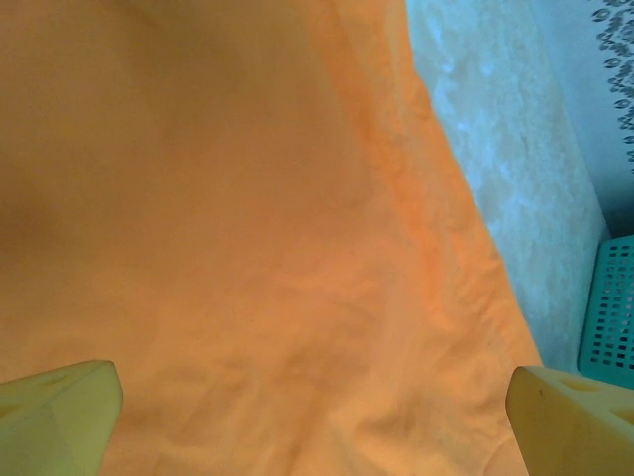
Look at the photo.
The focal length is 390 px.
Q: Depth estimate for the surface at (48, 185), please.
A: About 13.3 cm.
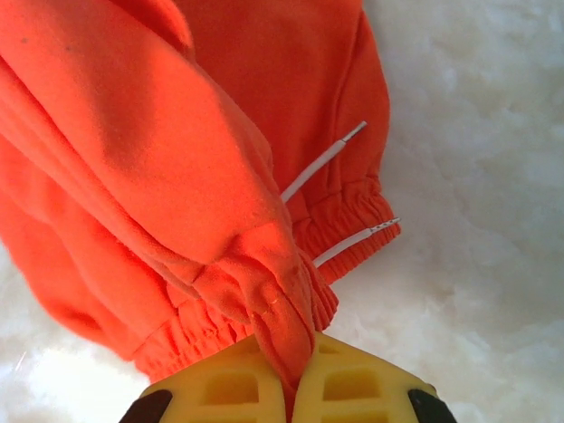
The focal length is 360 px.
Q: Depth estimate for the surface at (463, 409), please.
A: About 19.7 cm.
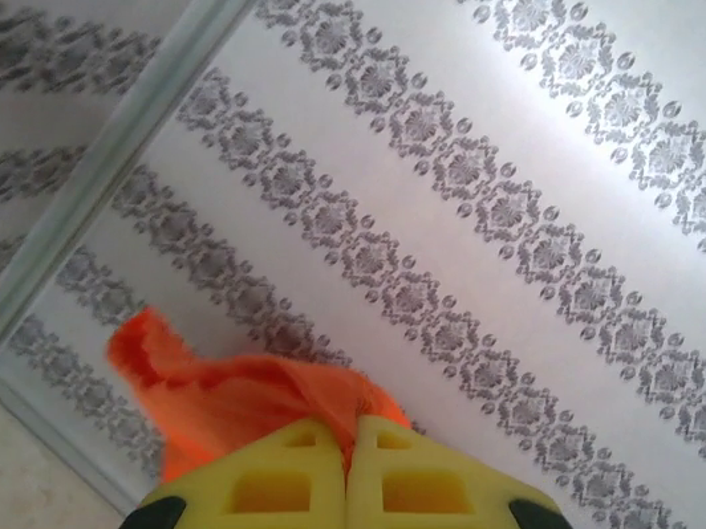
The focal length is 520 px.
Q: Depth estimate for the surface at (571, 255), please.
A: About 51.0 cm.
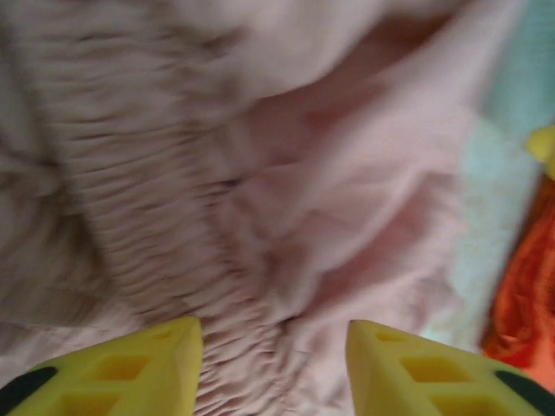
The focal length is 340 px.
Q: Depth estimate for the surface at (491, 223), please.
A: About 36.1 cm.
